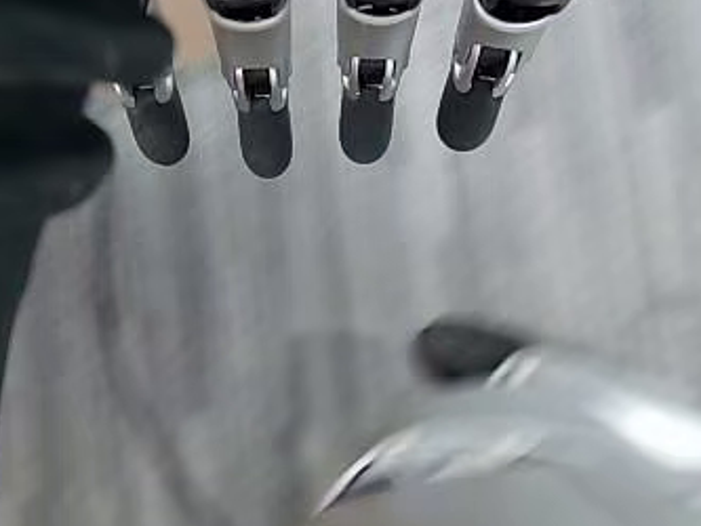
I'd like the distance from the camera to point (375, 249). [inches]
24.4 in

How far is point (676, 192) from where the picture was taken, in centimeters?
63.3 cm

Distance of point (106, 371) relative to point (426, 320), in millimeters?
302 mm

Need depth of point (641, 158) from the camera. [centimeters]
63.5 cm

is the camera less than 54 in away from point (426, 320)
yes

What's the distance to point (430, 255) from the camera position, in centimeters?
62.1 cm

